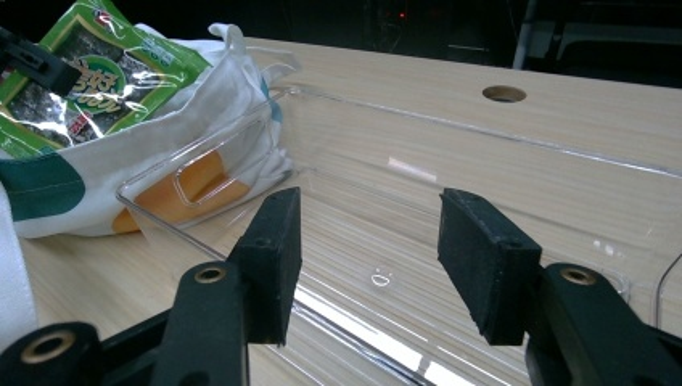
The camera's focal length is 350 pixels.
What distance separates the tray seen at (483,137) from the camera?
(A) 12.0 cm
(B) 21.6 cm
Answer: (B)
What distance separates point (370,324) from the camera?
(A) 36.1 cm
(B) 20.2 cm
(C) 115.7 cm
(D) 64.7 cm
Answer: (B)
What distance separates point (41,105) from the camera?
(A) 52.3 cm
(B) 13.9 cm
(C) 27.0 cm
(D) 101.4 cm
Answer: (C)
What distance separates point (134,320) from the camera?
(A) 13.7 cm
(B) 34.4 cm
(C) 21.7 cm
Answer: (C)
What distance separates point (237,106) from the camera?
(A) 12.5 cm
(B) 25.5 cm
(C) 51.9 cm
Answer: (B)
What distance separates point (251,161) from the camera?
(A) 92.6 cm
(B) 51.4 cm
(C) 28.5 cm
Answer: (C)
